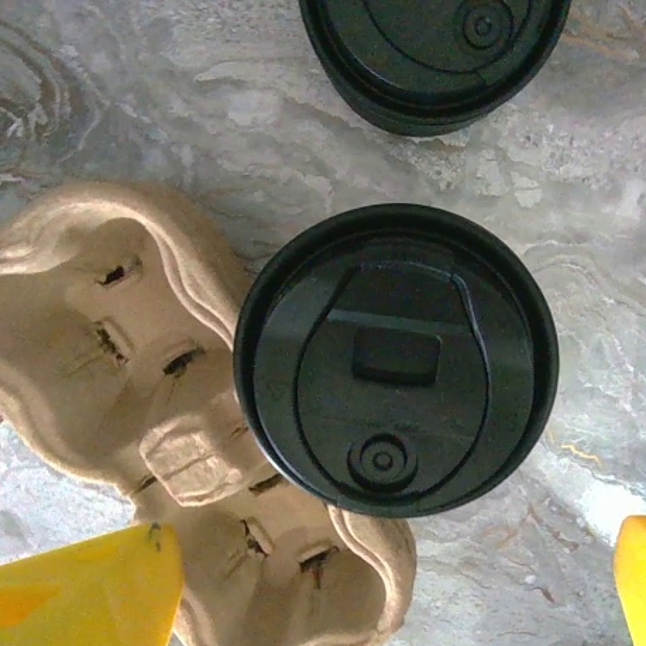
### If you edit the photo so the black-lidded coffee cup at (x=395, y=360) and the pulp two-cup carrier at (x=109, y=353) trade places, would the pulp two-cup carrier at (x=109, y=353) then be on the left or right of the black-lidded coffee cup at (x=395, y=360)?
Right.

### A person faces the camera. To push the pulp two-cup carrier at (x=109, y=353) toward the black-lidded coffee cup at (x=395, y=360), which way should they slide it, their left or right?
Left.

